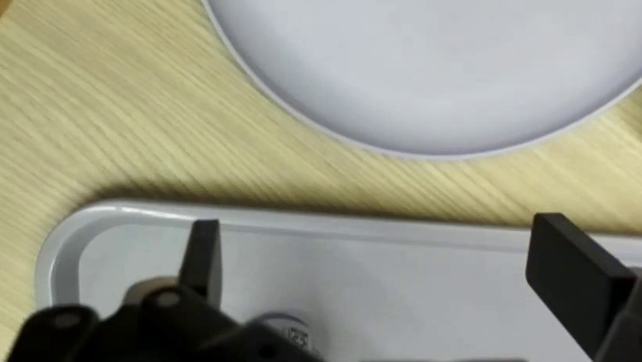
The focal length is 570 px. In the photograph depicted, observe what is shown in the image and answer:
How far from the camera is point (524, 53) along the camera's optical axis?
1.006 feet

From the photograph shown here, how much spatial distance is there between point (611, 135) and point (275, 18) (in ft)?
0.618

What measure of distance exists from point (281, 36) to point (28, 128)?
15.1cm

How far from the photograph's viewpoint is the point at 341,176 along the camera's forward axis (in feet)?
1.065

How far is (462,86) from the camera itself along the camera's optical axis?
0.310 metres

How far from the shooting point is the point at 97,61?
300 millimetres

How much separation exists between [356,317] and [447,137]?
12.0cm

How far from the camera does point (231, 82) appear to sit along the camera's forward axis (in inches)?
12.06

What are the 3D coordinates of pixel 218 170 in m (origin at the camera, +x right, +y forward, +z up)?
(-0.058, 0.321, 0.006)

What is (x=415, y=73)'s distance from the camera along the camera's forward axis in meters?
0.307

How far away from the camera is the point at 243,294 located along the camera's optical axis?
343 mm

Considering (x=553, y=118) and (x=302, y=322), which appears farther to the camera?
(x=302, y=322)

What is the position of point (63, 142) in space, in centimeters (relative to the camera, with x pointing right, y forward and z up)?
(-14.6, 31.3, 2.2)

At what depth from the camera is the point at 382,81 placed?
30.8 cm

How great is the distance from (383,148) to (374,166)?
1.5 centimetres

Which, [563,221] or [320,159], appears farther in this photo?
[320,159]

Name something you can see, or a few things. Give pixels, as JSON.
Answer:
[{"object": "can", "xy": [296, 328]}]

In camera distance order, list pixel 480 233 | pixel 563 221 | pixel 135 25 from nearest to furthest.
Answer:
pixel 563 221
pixel 135 25
pixel 480 233
